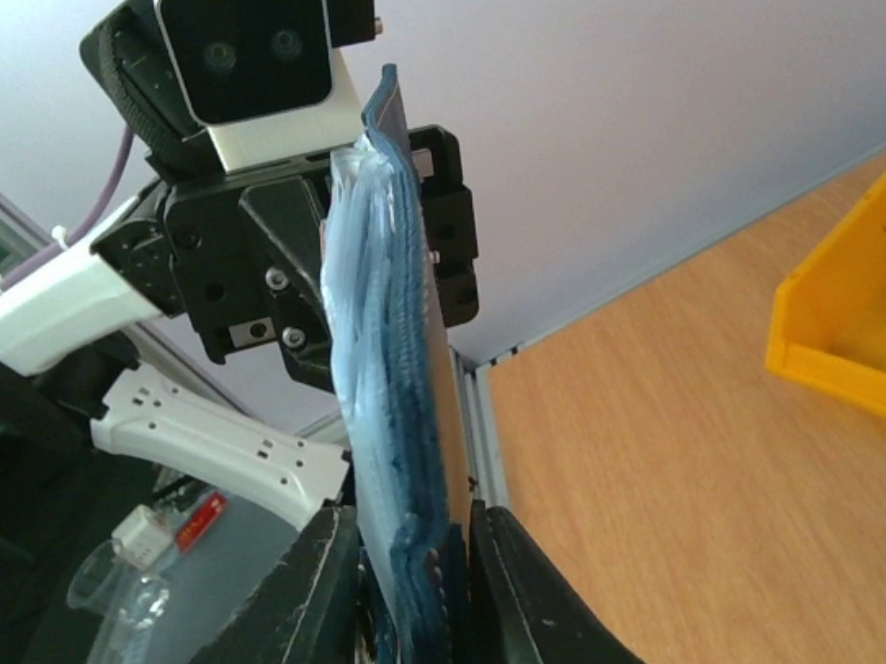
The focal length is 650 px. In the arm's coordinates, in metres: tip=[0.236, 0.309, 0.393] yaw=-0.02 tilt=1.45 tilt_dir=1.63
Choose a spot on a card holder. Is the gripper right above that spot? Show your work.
Card holder: pixel (389, 367)
Where the gripper would land: (413, 540)
Error right in the picture: about 0.016 m, ignoring height (the point only appears left of the landing spot because of the viewpoint)
Error up in the picture: about -0.002 m
Picture right, in the arm's axes = (cos(yaw), sin(yaw)) = (cos(-0.02), sin(-0.02)) = (1.000, -0.020)
Picture up, in the arm's axes = (-sin(yaw), cos(yaw)) = (0.020, 1.000)
Move = error right * picture right + error up * picture up = 0.016 * (1.000, -0.020) + (-0.002) * (0.020, 1.000) = (0.016, -0.002) m
Goal = tip + move = (0.236, 0.309) + (0.016, -0.002) = (0.252, 0.307) m
Length of the move = sqrt(0.016^2 + (-0.002)^2) = 0.016 m
Lined up (within 0.02 m)? 0.016 < 0.02, so yes
